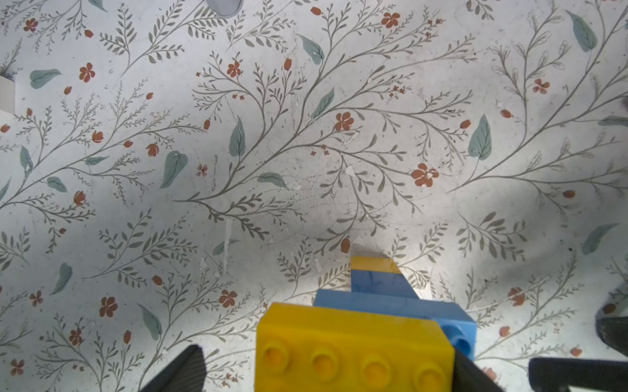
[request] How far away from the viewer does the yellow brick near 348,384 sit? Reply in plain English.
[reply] Looks like 7.7 cm.
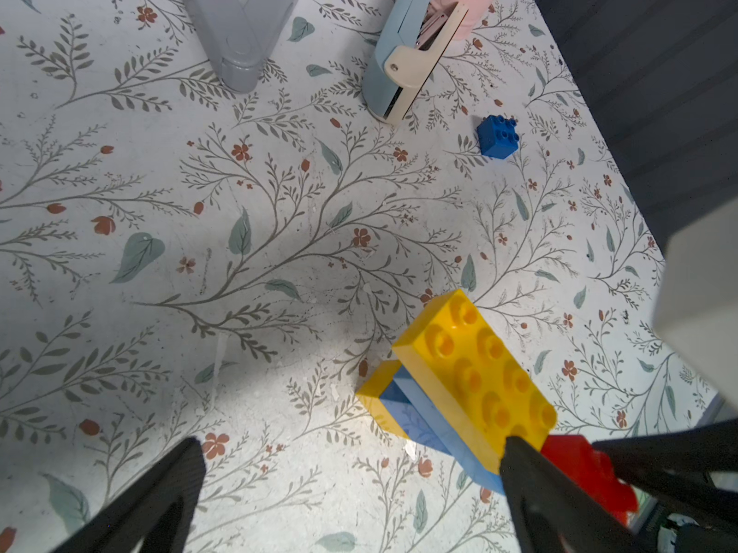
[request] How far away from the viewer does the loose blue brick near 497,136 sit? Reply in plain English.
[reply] Looks like 31.9 cm.
